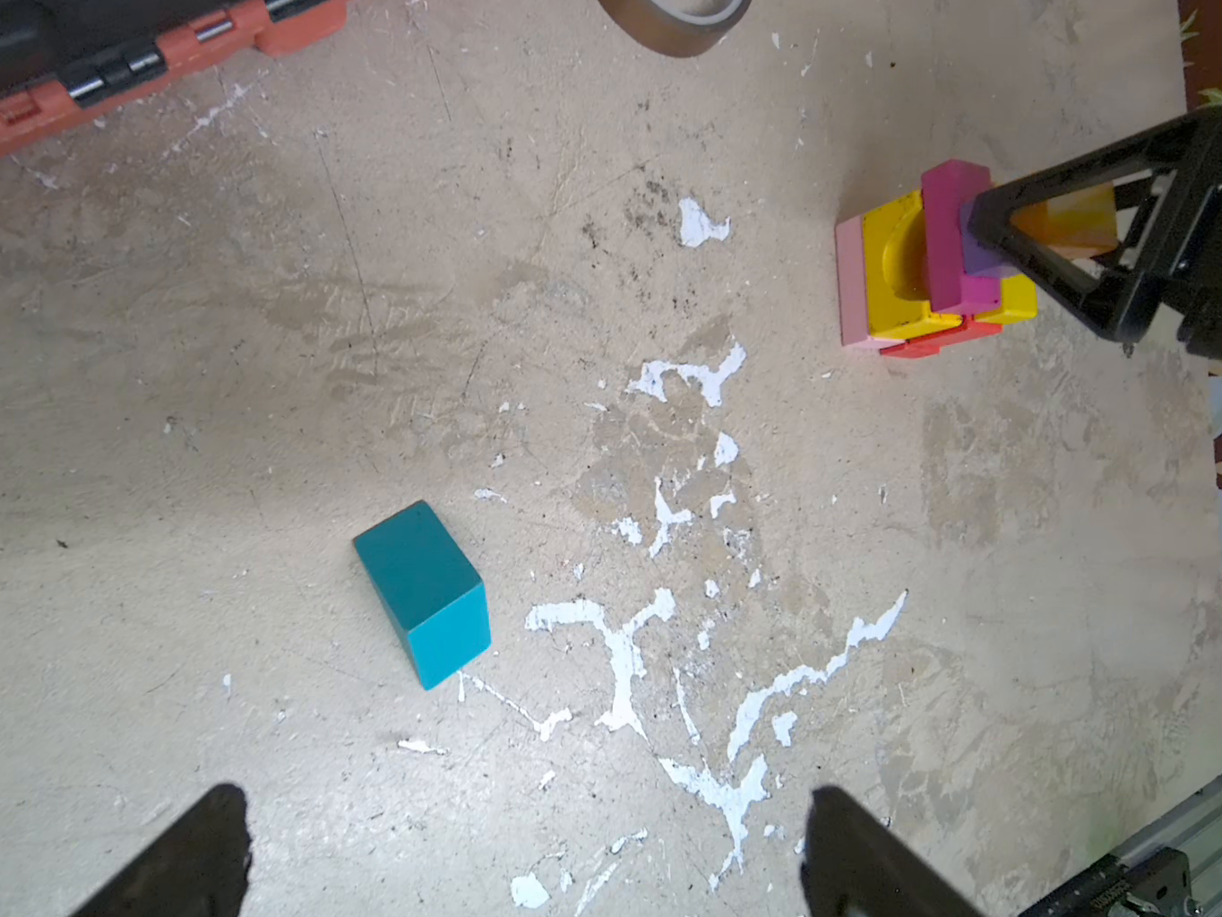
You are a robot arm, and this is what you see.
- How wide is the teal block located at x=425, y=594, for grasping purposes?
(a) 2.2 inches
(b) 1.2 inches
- b
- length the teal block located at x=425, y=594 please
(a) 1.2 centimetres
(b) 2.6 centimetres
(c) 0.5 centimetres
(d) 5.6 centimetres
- d
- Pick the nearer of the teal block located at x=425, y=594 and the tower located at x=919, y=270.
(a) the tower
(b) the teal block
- b
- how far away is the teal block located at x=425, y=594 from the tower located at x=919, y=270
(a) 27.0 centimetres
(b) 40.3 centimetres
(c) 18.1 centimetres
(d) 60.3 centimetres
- a
